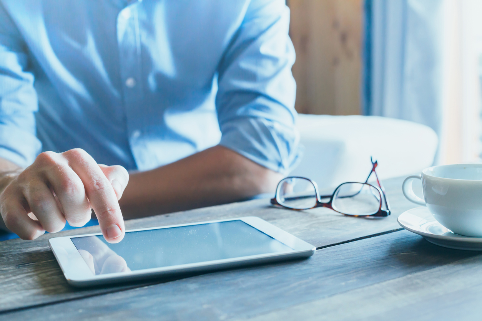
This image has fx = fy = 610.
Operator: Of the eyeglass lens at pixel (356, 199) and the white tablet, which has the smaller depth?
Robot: The white tablet.
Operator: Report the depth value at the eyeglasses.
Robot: 683 mm.
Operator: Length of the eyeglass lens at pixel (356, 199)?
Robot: 50 mm.
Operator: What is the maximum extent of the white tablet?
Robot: 207 mm.
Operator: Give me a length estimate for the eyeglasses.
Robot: 122 mm.
